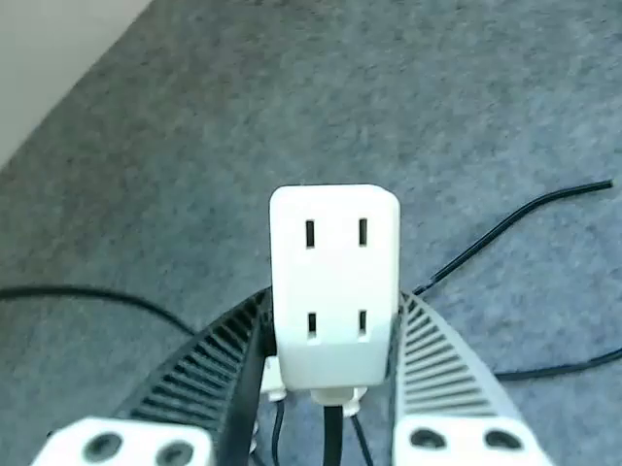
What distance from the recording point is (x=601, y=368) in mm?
231

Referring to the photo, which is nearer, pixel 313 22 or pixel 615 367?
pixel 615 367

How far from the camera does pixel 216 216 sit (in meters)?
0.303

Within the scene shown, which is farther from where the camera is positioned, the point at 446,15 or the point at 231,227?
the point at 231,227

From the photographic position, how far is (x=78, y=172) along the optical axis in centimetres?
34.0

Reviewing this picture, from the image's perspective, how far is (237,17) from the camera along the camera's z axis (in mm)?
285

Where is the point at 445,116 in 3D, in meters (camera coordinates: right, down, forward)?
(0.076, -0.067, 0.248)

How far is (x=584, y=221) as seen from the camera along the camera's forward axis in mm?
230

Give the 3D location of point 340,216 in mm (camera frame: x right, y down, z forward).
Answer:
(7, -4, 104)

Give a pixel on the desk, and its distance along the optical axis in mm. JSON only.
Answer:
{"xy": [466, 88], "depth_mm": 244}

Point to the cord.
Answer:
(515, 218)

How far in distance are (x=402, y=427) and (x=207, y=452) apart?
1.27 inches

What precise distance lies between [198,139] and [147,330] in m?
0.149

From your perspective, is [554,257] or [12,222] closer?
[554,257]

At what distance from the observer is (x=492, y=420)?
2.98 inches

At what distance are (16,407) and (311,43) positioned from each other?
39.6 cm

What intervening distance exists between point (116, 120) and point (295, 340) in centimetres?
27.6

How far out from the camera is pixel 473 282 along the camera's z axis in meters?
0.250

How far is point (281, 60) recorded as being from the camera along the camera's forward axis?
10.94 inches

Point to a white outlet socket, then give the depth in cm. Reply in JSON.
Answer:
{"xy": [334, 252], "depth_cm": 10.7}
